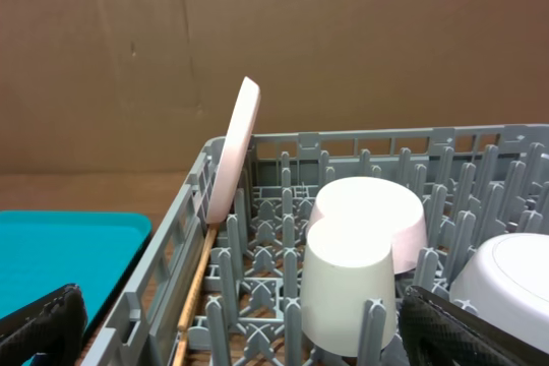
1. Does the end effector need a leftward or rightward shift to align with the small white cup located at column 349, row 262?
right
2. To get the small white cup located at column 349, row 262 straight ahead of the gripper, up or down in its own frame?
down
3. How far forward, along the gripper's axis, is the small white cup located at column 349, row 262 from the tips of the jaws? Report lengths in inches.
4.1 inches
